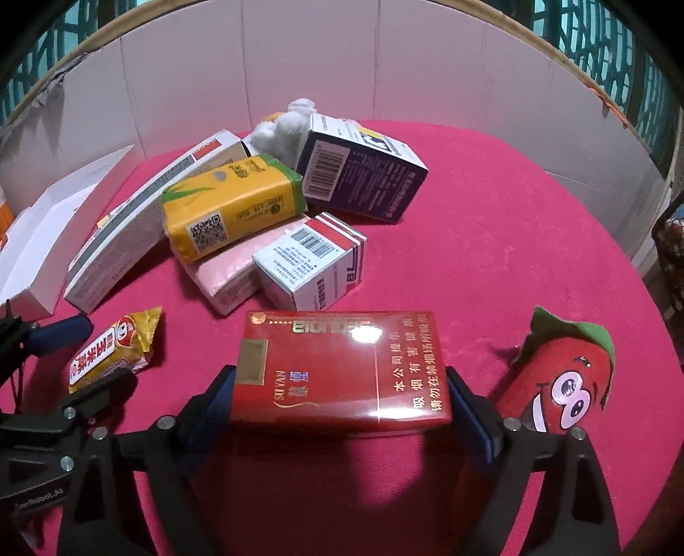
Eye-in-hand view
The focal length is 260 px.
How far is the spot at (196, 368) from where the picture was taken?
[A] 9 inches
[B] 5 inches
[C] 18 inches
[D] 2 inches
B
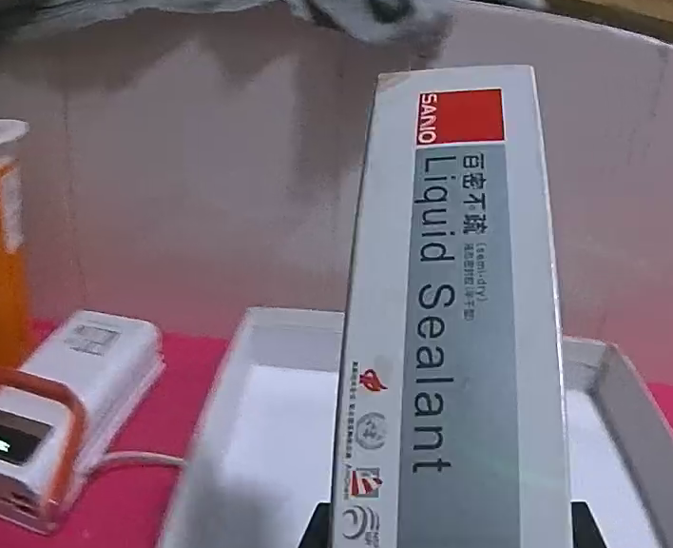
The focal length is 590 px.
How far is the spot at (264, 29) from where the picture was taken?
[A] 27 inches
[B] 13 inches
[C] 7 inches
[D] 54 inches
B
